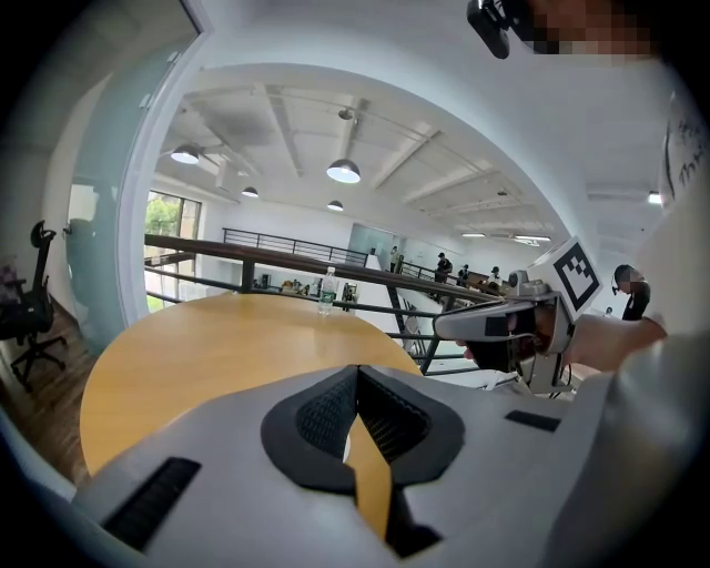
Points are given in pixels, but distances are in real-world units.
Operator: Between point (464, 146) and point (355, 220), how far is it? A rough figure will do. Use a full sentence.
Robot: Point (355, 220) and point (464, 146) are 4.3m apart.
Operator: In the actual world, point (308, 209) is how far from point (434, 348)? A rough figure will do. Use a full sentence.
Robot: The vector from point (308, 209) to point (434, 348) has a length of 6.1m.
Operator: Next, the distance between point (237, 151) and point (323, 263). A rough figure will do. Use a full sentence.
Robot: distance from point (237, 151) to point (323, 263) is roughly 5.6m
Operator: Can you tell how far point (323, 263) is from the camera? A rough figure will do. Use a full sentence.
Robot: In camera coordinates, point (323, 263) has a depth of 0.9m.
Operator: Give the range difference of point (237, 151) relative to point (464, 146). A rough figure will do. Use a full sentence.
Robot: The camera's distance to point (237, 151) is greater than its distance to point (464, 146) by 1.1m.
